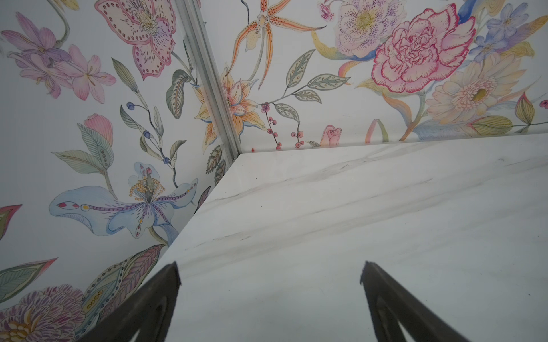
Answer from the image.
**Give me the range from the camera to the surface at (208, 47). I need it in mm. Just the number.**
453

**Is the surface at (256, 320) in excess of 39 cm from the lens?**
No

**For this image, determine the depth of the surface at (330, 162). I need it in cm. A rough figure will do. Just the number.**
41

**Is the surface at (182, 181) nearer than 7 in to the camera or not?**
No

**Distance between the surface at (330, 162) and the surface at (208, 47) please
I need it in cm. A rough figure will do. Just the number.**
38

